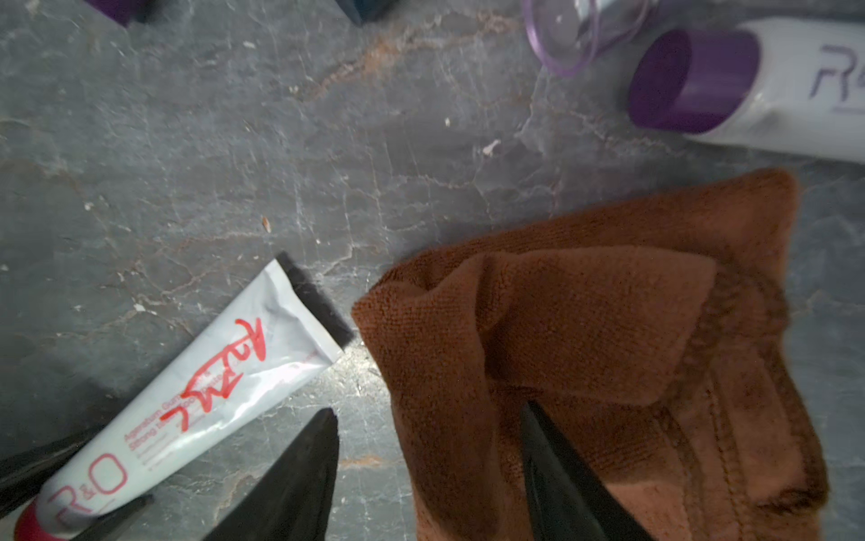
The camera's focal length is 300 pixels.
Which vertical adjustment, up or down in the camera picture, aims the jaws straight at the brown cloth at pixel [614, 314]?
Up.
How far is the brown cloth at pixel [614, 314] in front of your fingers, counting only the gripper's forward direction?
7 mm.
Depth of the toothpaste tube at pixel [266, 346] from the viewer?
134 mm.
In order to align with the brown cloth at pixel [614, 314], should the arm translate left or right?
Right.
